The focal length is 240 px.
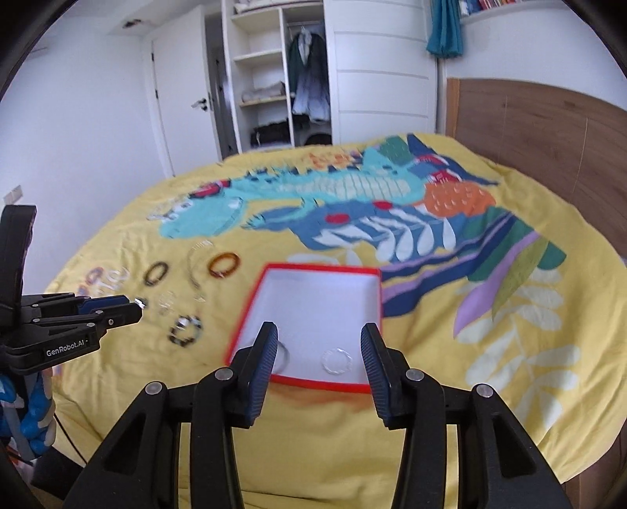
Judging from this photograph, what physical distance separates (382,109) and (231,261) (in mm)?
1448

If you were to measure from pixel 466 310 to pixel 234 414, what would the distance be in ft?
1.24

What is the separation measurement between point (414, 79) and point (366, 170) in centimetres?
101.8

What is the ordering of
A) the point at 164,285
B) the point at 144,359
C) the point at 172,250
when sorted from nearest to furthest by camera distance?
the point at 144,359 < the point at 164,285 < the point at 172,250

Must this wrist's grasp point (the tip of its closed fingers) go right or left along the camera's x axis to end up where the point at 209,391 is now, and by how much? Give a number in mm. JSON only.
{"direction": "left", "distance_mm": 39}

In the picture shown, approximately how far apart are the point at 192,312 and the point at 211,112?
6.090 ft

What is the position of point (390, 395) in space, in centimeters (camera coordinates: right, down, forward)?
(2.5, 4.5, 7.4)

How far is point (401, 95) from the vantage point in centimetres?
124.2

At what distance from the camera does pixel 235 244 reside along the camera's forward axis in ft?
1.83

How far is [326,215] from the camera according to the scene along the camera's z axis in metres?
0.62

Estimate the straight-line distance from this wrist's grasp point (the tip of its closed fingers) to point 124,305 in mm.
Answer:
174

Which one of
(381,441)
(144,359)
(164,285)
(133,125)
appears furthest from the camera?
(133,125)

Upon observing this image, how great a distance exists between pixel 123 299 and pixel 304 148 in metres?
1.26

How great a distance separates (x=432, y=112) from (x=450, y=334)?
1644 millimetres

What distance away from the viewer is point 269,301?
41.5 cm

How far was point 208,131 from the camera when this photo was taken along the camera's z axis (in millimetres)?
1628

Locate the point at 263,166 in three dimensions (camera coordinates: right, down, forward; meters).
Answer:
(-0.254, -0.457, 1.012)

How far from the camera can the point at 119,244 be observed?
624 mm

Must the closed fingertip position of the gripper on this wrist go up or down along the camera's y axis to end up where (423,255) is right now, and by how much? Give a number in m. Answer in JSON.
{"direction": "up", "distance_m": 0.059}

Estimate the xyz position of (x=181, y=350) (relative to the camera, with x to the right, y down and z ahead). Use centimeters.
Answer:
(-23.0, 13.8, 33.9)

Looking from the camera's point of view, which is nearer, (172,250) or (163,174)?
(172,250)

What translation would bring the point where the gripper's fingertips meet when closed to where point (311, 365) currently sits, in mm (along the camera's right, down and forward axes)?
(-12, 101, 189)

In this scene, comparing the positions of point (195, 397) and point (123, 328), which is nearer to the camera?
point (195, 397)

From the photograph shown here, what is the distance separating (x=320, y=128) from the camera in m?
1.81

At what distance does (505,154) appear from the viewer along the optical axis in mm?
714

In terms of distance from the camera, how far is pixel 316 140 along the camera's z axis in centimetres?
184.4

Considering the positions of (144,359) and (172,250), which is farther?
(172,250)
